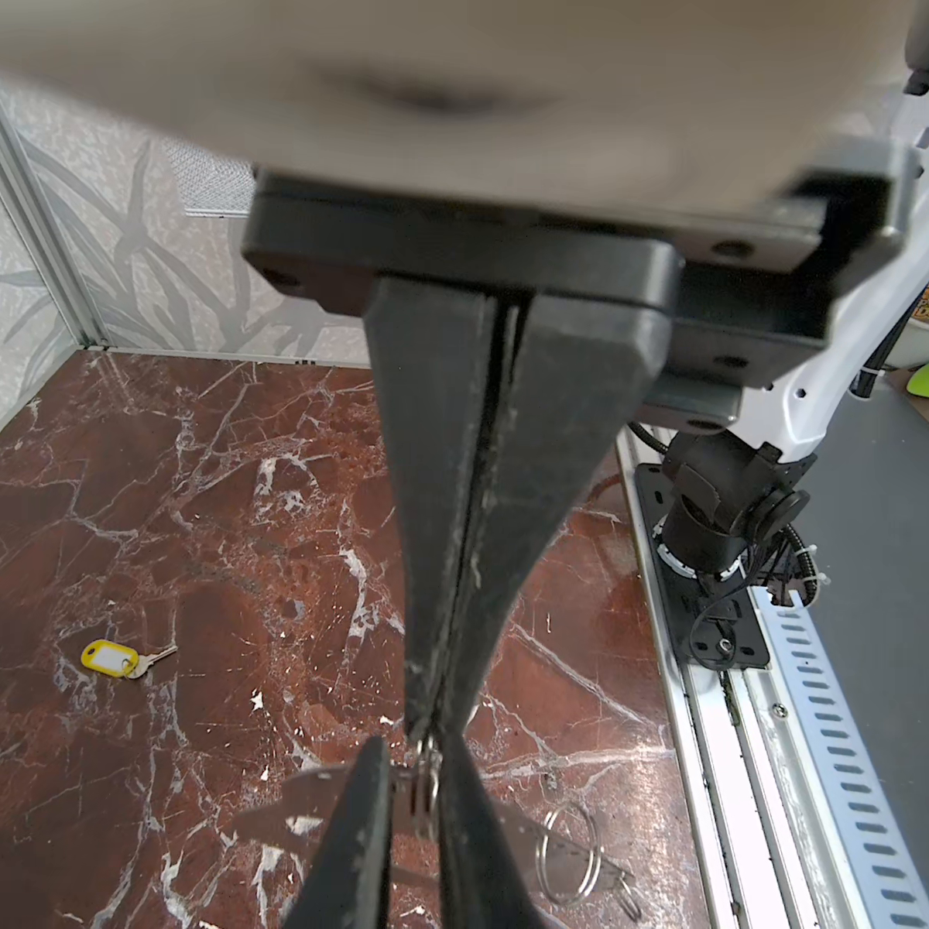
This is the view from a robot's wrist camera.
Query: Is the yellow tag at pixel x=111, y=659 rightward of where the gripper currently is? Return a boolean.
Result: False
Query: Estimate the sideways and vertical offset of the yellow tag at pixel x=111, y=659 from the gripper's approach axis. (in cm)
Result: 24.2 cm left, 23.3 cm down.
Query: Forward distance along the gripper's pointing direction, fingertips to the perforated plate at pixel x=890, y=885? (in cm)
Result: 11.3 cm.
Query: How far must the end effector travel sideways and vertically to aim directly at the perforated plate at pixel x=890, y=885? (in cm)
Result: 29.5 cm right, 27.4 cm down.
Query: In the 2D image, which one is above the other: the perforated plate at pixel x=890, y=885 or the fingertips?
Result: The fingertips.
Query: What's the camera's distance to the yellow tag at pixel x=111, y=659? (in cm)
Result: 42.0 cm.
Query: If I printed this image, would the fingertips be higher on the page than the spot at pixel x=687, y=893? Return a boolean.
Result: True.
